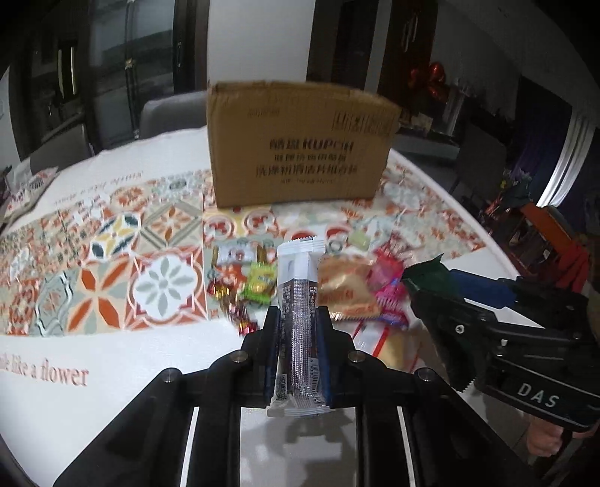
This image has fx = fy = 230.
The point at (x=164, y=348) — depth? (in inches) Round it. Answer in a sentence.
It's about 6 inches away.
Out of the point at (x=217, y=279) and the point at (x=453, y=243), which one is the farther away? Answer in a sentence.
The point at (x=453, y=243) is further.
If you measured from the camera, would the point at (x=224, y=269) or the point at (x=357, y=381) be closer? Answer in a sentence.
The point at (x=357, y=381) is closer to the camera.
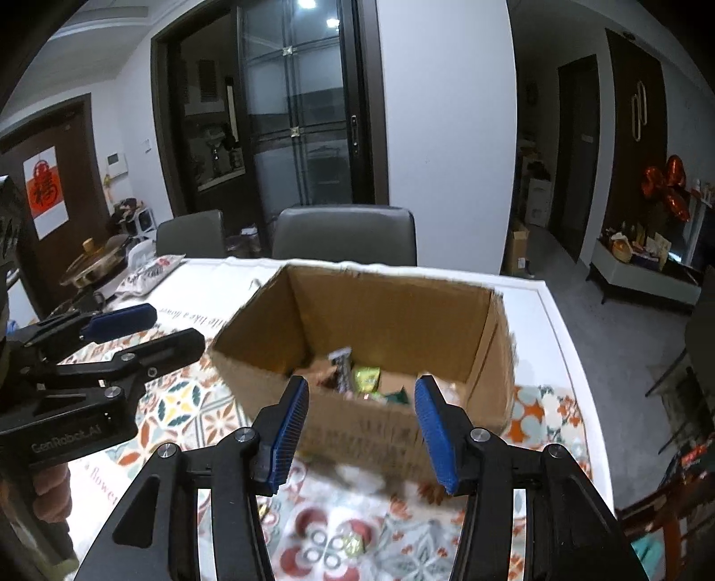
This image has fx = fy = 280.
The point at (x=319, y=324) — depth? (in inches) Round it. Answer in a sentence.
It's about 13 inches away.
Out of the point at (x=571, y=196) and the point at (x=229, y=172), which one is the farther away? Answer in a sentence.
The point at (x=229, y=172) is further.
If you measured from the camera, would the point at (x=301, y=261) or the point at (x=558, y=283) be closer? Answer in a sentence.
The point at (x=301, y=261) is closer to the camera.
